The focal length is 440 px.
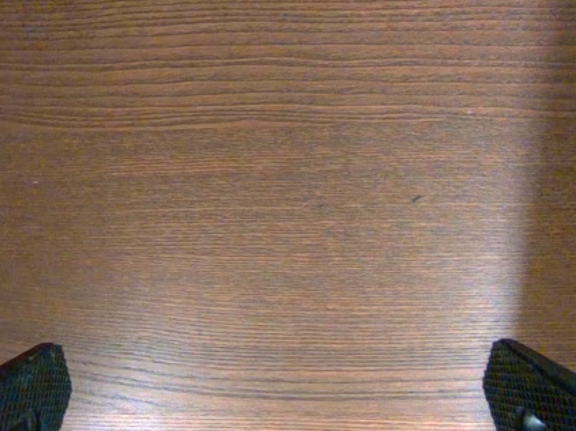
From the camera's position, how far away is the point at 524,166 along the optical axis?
0.23 metres

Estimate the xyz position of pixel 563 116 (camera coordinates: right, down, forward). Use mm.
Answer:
(138, -50, 222)

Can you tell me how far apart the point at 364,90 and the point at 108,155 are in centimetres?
14.2

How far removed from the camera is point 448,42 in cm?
21.8

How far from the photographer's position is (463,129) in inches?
8.92

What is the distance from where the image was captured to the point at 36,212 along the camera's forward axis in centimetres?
25.0

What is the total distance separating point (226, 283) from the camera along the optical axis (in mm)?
253

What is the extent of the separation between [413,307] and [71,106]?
0.716 ft

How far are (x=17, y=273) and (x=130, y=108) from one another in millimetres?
123

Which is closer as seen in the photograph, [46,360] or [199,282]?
[46,360]

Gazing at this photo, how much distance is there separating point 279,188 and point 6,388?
17.6 centimetres

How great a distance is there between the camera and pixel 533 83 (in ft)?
0.72

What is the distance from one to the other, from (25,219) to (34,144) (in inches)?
1.74

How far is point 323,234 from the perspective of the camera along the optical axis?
243 mm

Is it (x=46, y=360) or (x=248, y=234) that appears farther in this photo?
(x=248, y=234)

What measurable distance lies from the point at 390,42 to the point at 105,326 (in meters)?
0.23

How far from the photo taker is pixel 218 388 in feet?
0.88

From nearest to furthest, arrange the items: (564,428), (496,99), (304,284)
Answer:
(564,428)
(496,99)
(304,284)

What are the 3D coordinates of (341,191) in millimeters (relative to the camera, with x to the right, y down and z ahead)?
(28, -13, 237)

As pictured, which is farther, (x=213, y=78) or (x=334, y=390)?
(x=334, y=390)

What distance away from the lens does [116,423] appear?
0.913 ft

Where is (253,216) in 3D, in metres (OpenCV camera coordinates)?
(-0.019, 0.001, 0.243)

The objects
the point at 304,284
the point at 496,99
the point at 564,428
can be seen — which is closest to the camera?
the point at 564,428
